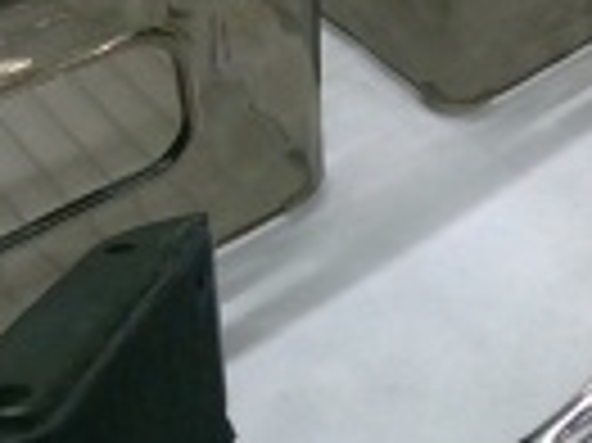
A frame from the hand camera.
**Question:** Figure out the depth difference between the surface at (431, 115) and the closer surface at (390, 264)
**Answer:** Roughly 3 cm.

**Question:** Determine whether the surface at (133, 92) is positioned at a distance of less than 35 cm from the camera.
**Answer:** Yes.

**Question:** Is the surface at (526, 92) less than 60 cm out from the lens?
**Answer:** Yes.

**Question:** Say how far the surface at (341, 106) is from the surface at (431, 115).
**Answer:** Around 2 cm, point to point.

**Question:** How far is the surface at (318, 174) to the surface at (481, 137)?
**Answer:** It's about 4 cm.

